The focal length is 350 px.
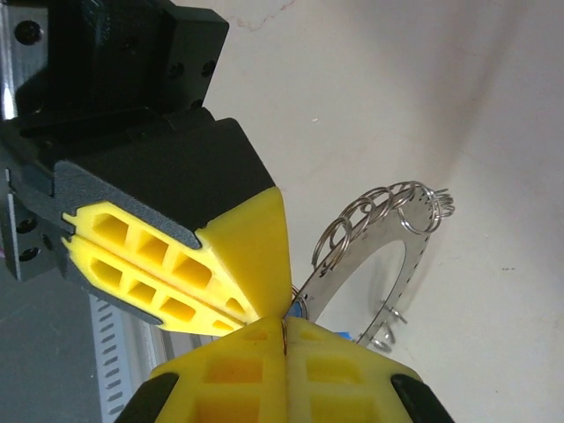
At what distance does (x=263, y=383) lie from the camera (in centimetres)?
6.1

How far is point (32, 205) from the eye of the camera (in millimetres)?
93

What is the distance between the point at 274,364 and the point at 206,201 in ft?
0.142

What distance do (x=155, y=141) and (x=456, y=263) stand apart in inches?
8.75

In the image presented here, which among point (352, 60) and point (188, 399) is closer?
point (188, 399)

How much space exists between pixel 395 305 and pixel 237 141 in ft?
0.617

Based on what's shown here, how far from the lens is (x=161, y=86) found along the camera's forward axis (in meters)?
0.111

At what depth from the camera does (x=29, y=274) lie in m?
0.125

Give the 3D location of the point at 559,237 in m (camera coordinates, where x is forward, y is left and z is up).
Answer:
(0.222, -0.181, -0.017)

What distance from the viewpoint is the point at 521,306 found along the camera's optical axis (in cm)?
21.8

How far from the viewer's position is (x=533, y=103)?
0.254 metres

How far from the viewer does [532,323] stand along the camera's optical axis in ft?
0.700

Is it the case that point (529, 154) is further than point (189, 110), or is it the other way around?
point (529, 154)

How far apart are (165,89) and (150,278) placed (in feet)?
0.200

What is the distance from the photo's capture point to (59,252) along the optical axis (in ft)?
0.356

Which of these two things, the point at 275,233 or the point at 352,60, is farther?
the point at 352,60

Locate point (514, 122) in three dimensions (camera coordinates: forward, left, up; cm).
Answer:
(25.5, -17.4, 6.6)

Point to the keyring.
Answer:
[352, 257]
